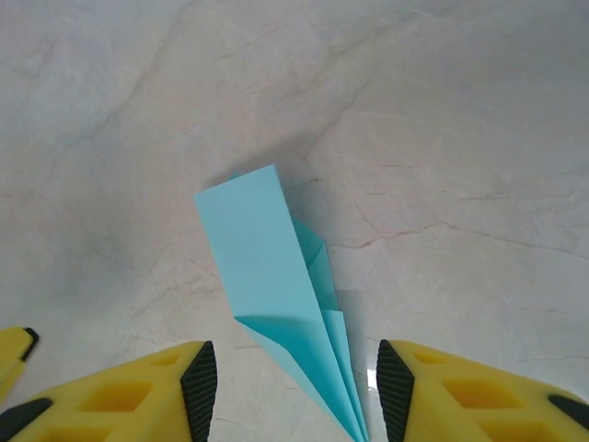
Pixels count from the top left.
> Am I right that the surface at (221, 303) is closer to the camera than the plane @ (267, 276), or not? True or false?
false
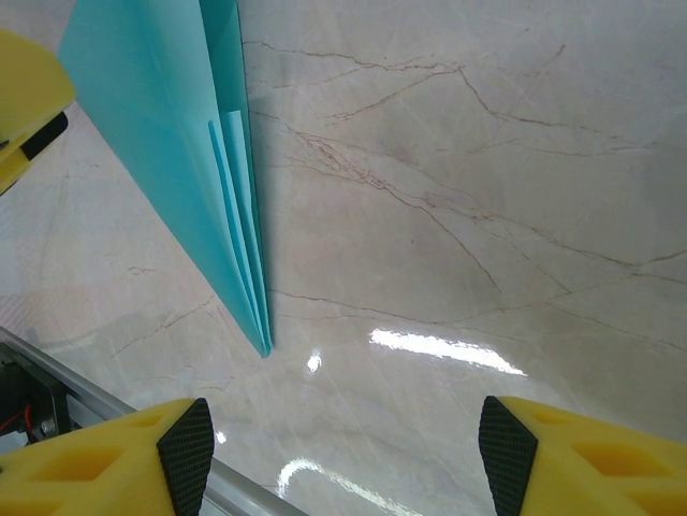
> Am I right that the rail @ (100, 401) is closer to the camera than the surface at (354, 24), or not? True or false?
false
